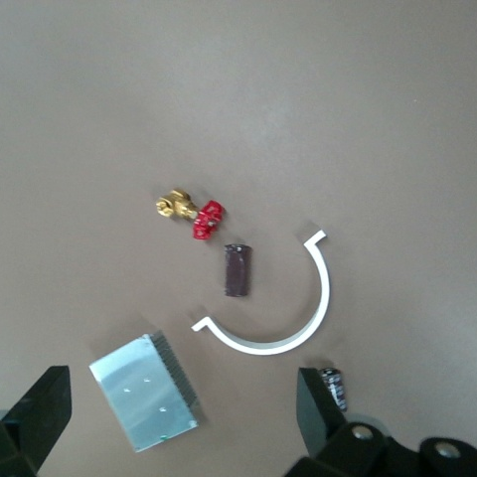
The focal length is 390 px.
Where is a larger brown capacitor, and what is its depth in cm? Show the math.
Location: (237, 252)
Edge pixels: (238, 244), (238, 296)
Size in pixels = 296 - 244 = 52 px
True size ≈ 6.3 cm
Depth = focal length × true size / size in pixels = 390 × 6.3 / 52 = 47.2 cm
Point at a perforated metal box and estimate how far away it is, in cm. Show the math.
Location: (141, 378)
Edge pixels: (123, 346), (173, 436)
Size in pixels = √((173 - 123)² + (436 - 346)²) = 103 px
True size ≈ 13.0 cm
Depth = focal length × true size / size in pixels = 390 × 13.0 / 103 = 49.2 cm
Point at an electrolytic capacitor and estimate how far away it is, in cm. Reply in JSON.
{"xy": [336, 382], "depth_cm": 43.9}
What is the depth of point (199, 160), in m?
0.491
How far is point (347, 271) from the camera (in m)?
0.453
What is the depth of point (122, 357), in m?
0.494
